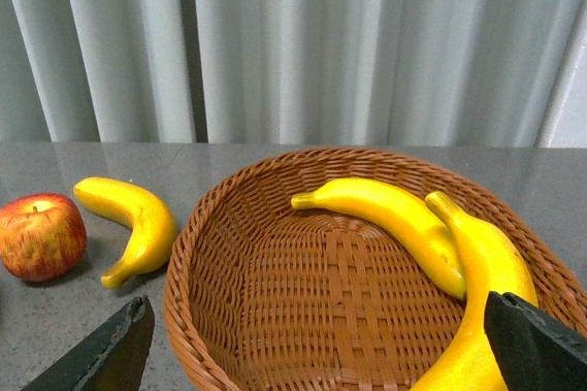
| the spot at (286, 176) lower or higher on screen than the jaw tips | higher |
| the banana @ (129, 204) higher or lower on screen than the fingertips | higher |
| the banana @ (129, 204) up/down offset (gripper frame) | down by 120 mm |
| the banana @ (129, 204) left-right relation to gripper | left |
